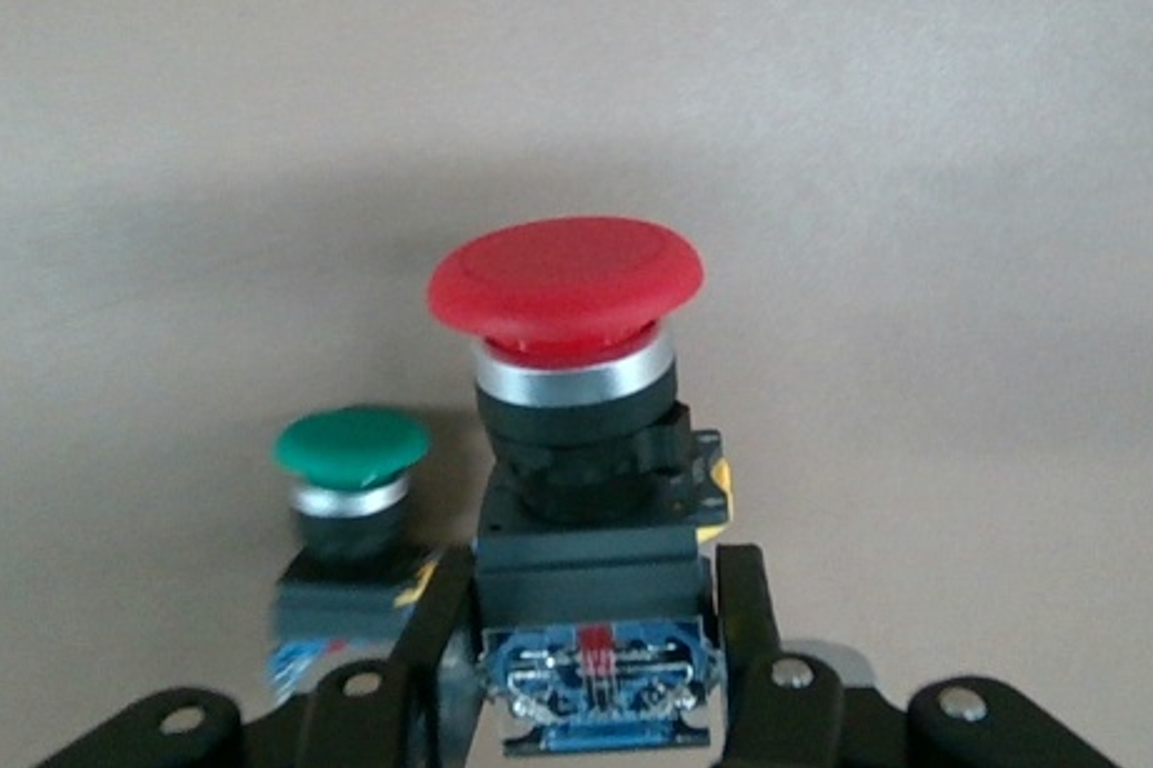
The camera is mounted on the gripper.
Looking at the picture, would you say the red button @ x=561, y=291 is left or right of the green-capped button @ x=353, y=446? right
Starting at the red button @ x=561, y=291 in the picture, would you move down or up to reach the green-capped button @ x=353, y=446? down
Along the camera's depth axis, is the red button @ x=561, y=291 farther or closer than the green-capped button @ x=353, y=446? closer
